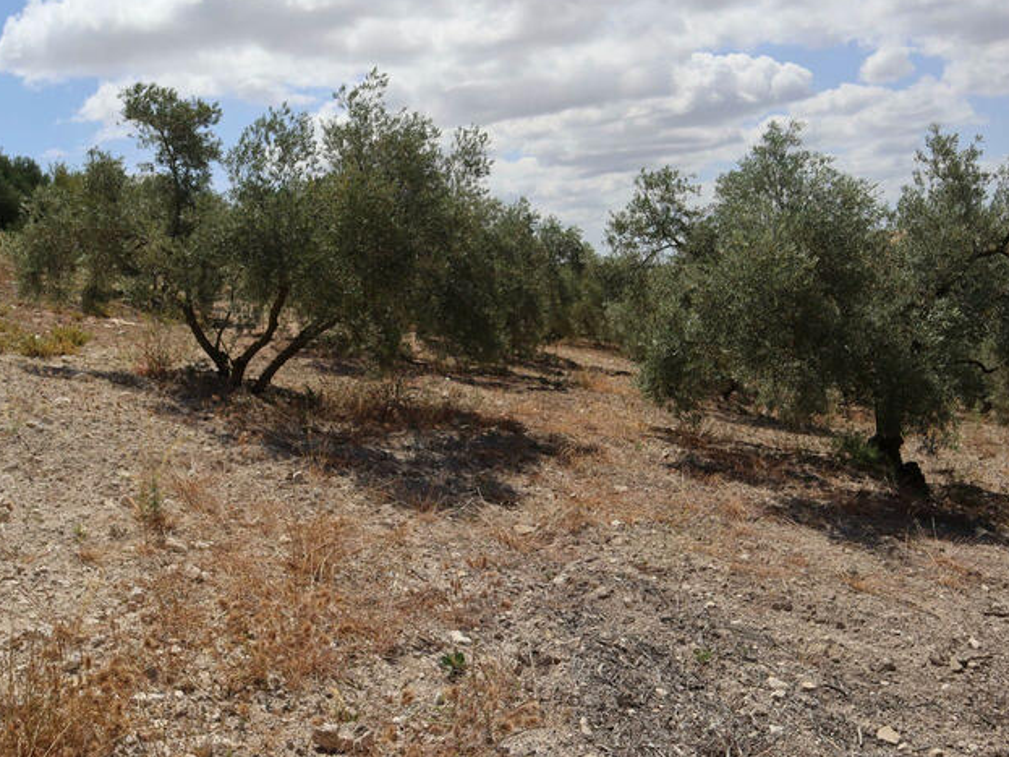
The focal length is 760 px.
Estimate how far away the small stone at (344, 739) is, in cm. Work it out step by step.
Opposite edges: (310, 738), (371, 738)
Physical span ≈ 36.5 cm
Span in pixels = 371 - 310 = 61 px
Distance = focal length × physical span / span in pixels = 760 × 36.5 / 61 = 454.8 cm
